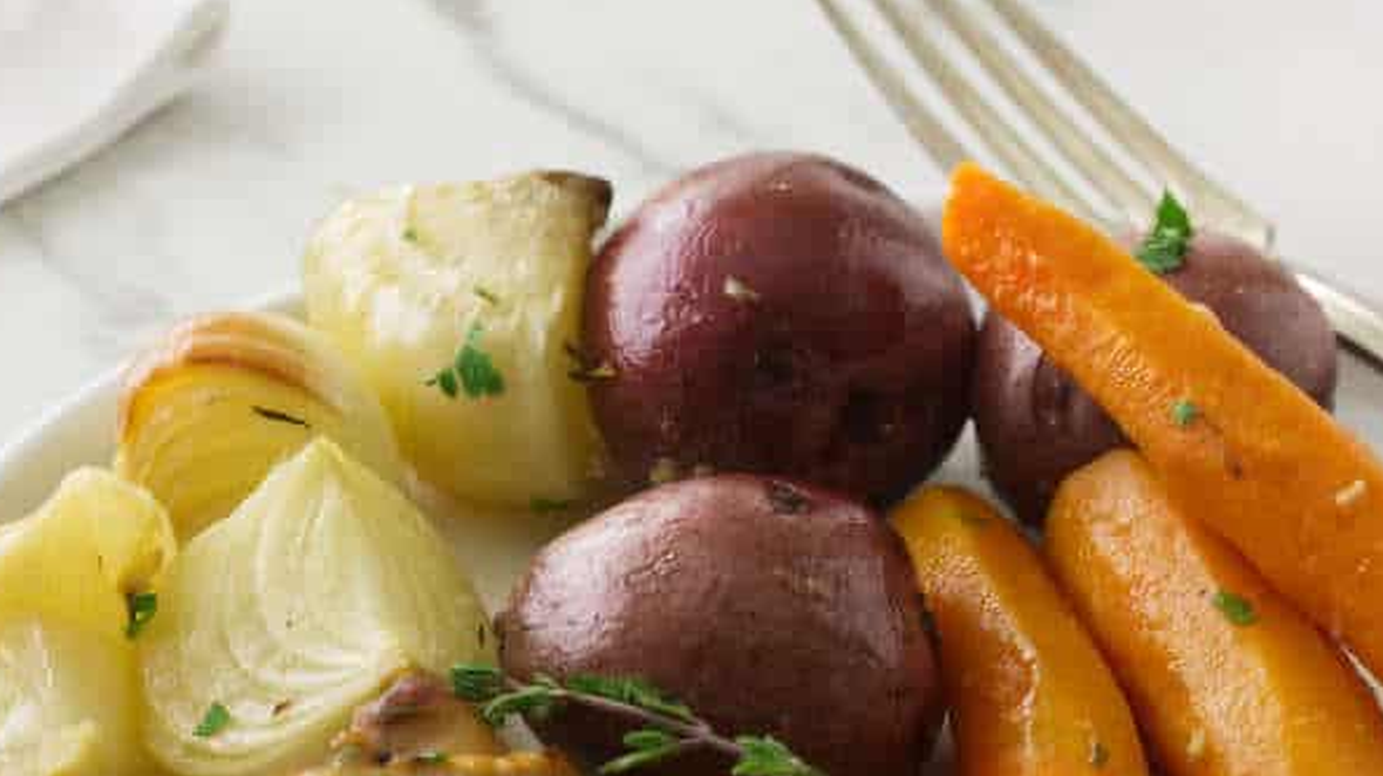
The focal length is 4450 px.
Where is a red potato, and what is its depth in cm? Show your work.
Position in the image: (737, 638)
Endpoints: (516, 587), (938, 692)
Apparent size = sqrt((938 - 516)^2 + (692 - 587)^2) = 435 px
Real size: about 4.8 cm
Depth = focal length * real size / apparent size = 4450 * 4.8 / 435 = 49.1 cm
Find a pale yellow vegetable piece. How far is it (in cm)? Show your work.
Position in the image: (298, 620)
Endpoints: (151, 746), (423, 514)
Apparent size = sqrt((423 - 151)^2 + (746 - 514)^2) = 358 px
Real size: about 4.1 cm
Depth = focal length * real size / apparent size = 4450 * 4.1 / 358 = 51.0 cm
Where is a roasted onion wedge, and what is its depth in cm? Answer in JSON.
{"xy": [29, 645], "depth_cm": 50.7}
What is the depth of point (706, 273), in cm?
52.9
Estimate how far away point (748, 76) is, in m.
0.687
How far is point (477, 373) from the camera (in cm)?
53.8
